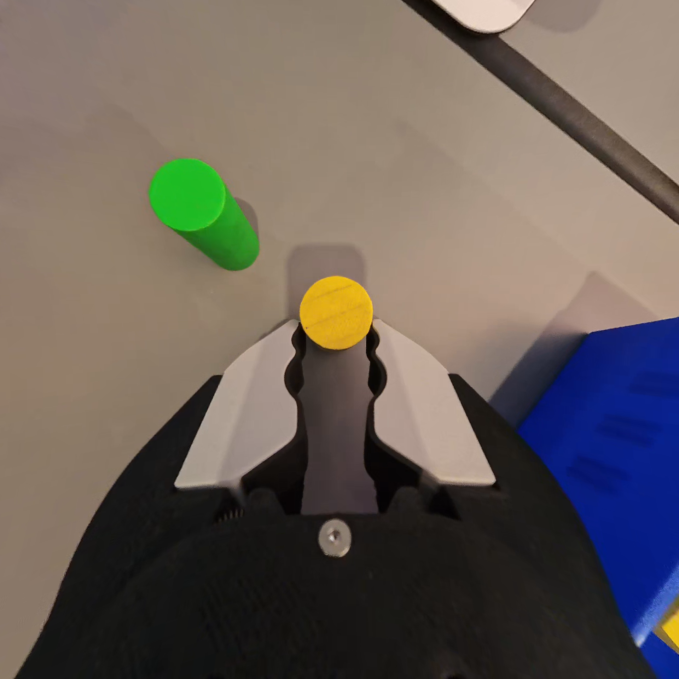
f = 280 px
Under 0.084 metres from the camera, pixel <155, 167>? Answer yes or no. No
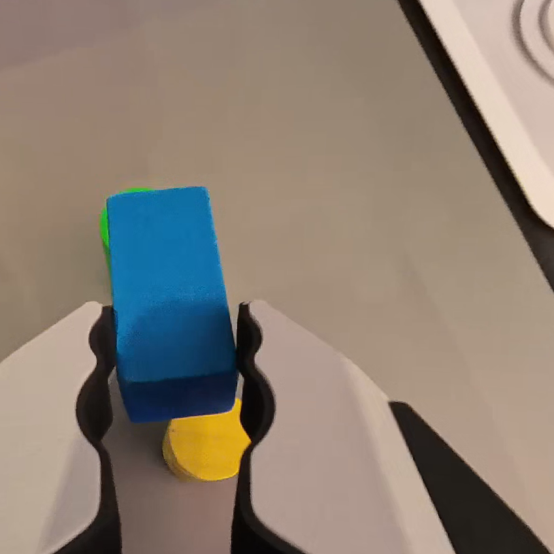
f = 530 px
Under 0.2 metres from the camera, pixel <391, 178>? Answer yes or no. No
